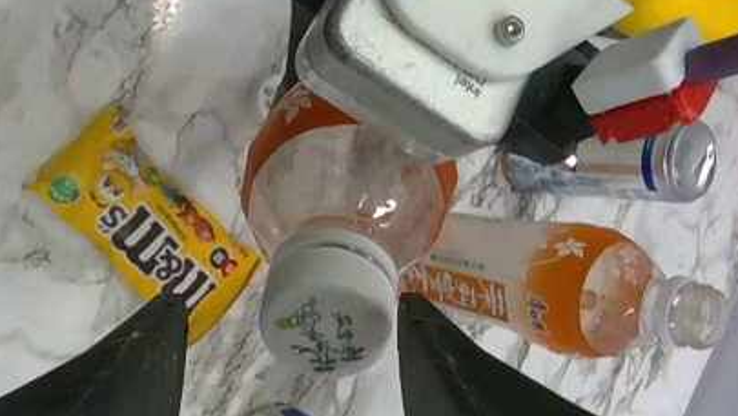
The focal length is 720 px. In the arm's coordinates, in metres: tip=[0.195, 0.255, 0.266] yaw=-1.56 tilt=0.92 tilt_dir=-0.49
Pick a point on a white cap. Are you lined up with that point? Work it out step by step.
White cap: at (332, 300)
Spot straight below the gripper: (280, 308)
Offset right in the picture: about 0.008 m
Offset up in the picture: about 0.002 m
Picture right, in the arm's axes = (cos(yaw), sin(yaw)) = (cos(-1.56), sin(-1.56)) = (0.011, -1.000)
Picture up, in the arm's axes = (-sin(yaw), cos(yaw)) = (1.000, 0.011)
Move = offset right * picture right + offset up * picture up = 0.008 * (0.011, -1.000) + 0.002 * (1.000, 0.011) = (0.002, -0.008) m
Goal = tip + move = (0.195, 0.255) + (0.002, -0.008) = (0.197, 0.247) m
Distance to move = sqrt(0.002^2 + (-0.008)^2) = 0.008 m
Lined up (within 0.02 m)? 0.008 < 0.02, so yes
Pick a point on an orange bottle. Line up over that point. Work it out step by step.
Orange bottle: at (574, 287)
Spot straight below the gripper: (280, 308)
Offset right in the picture: about 0.190 m
Offset up in the picture: about -0.028 m, after correcting for the viewing angle (in raw pixels, the point is above the landing spot)
Picture right, in the arm's axes = (cos(yaw), sin(yaw)) = (cos(-1.56), sin(-1.56)) = (0.011, -1.000)
Picture up, in the arm's axes = (-sin(yaw), cos(yaw)) = (1.000, 0.011)
Move = offset right * picture right + offset up * picture up = 0.190 * (0.011, -1.000) + (-0.028) * (1.000, 0.011) = (-0.026, -0.190) m
Goal = tip + move = (0.195, 0.255) + (-0.026, -0.190) = (0.169, 0.065) m
Distance to move = sqrt((-0.026)^2 + (-0.190)^2) = 0.192 m
Already lined up (within 0.02 m)? 0.192 >= 0.02, so no
